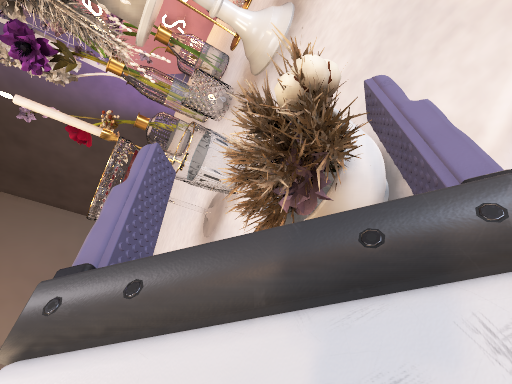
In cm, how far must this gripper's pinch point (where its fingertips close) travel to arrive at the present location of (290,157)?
2.1

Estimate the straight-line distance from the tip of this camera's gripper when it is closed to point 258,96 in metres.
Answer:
0.030

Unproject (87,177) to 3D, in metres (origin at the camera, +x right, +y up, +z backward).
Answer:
(-1.476, 0.127, -2.749)

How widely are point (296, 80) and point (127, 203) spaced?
90 mm

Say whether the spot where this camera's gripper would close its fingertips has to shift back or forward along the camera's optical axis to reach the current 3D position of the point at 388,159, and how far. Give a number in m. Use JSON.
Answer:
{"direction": "forward", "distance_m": 0.074}

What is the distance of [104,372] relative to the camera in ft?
0.178

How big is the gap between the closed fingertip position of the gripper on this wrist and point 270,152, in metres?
0.013

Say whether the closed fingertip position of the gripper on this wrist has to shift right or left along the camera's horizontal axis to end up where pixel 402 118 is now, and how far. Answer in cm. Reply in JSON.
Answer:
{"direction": "right", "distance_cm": 4.7}

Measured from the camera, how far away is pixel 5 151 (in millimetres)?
2508

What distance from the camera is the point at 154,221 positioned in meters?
0.130

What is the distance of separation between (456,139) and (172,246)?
0.645 m

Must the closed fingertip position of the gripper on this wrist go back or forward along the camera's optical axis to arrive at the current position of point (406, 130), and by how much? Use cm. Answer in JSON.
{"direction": "back", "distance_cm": 4.9}

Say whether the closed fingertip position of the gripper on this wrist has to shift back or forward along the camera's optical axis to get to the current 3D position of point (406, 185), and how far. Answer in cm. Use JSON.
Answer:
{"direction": "forward", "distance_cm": 5.3}

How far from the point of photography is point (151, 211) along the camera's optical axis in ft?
0.422

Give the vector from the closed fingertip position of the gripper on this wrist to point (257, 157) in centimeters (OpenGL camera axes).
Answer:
(-0.2, -1.2, -0.6)

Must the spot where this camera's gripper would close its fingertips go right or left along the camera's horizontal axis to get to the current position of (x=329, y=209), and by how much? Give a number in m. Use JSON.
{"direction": "right", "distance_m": 0.038}

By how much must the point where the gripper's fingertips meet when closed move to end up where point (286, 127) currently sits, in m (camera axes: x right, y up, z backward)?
(0.014, 0.004, -0.014)

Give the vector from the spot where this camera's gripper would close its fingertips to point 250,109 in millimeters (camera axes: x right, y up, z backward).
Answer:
(-5, 13, -10)

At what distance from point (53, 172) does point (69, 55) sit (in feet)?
8.044

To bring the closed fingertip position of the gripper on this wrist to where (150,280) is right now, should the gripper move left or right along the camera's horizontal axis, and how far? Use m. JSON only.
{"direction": "left", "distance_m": 0.025}
